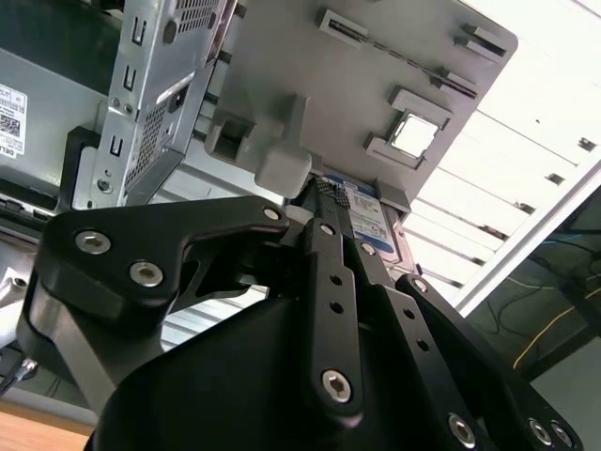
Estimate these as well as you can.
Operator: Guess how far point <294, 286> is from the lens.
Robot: Point <294, 286> sits about 103 millimeters away.
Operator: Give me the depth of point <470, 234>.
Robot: 418 millimeters.
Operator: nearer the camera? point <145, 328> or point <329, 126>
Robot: The nearer one is point <145, 328>.
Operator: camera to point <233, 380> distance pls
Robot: That's 63 millimeters.
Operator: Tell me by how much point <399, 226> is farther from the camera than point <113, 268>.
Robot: Around 259 millimeters deeper.
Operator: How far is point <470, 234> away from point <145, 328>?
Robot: approx 412 millimeters
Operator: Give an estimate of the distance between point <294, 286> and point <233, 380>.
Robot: approx 42 millimeters
